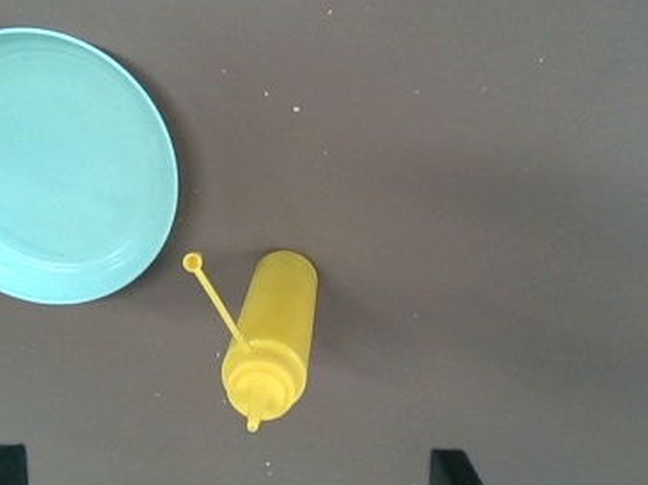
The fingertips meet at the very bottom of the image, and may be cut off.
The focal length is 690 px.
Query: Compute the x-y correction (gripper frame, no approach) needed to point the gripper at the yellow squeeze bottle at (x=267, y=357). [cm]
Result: Shift 0.5 centimetres to the right and 4.1 centimetres down.
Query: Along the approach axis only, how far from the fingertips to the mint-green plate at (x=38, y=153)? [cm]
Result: 34.5 centimetres ahead.
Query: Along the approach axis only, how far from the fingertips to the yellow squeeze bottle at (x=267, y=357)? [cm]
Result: 20.1 centimetres ahead.
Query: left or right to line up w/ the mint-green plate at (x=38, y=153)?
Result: Left, judging by the image.
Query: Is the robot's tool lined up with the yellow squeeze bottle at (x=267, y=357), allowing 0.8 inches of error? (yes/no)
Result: no
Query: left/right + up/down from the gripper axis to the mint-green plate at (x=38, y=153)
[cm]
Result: The alignment correction needed for the mint-green plate at (x=38, y=153) in gripper coordinates is 16.2 centimetres to the left and 6.5 centimetres up.
